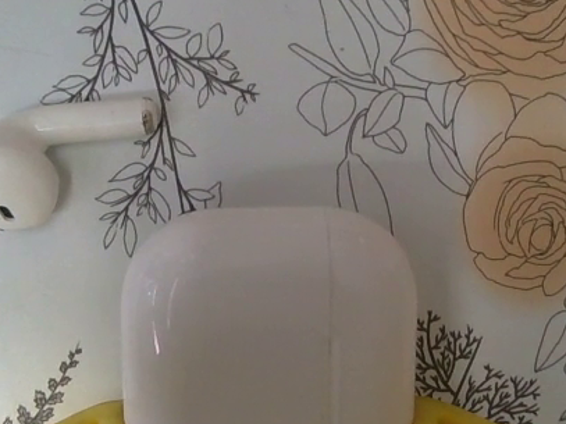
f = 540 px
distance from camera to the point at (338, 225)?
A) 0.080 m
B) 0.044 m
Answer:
A) 0.080 m
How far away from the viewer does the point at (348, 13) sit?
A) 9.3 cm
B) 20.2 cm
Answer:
A) 9.3 cm
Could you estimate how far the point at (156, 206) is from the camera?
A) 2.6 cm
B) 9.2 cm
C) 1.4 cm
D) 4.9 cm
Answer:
B) 9.2 cm
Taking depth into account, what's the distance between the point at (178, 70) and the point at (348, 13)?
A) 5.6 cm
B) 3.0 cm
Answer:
B) 3.0 cm
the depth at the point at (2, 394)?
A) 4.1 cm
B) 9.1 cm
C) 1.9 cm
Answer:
B) 9.1 cm
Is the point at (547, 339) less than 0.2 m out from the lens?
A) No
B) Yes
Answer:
B) Yes
